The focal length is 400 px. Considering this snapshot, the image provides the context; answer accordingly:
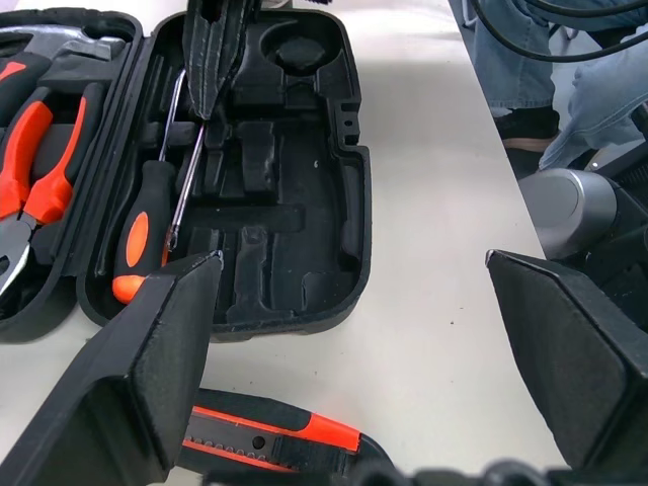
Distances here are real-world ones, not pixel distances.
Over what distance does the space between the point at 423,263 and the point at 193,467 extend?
14.8 centimetres

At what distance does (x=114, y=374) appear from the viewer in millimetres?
57

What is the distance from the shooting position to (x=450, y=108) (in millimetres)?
288

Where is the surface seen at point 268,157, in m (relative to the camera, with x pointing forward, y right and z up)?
(0.229, -0.032, 0.050)

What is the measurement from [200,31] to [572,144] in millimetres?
921

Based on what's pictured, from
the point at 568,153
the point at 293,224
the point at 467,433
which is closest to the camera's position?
the point at 467,433

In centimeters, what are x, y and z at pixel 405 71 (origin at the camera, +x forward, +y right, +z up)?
(30.7, 6.2, 13.4)

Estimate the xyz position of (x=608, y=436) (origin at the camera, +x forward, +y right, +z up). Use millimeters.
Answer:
(62, 44, -30)

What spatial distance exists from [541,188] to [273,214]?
30.9 cm

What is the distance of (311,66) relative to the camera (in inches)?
11.05

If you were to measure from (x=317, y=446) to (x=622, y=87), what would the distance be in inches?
35.12

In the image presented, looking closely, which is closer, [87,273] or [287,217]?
[87,273]

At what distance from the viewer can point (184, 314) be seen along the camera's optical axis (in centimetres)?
7.7

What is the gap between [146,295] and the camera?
0.072 m

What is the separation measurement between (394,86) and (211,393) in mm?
242

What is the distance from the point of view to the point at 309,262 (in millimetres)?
213

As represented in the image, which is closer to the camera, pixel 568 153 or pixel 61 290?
pixel 61 290

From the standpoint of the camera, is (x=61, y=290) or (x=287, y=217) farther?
(x=287, y=217)

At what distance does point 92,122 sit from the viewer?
0.235 meters

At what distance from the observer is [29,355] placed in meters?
0.190

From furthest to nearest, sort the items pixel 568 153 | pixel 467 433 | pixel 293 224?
1. pixel 568 153
2. pixel 293 224
3. pixel 467 433

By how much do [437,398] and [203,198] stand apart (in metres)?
0.160

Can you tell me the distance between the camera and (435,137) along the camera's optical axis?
0.273 m
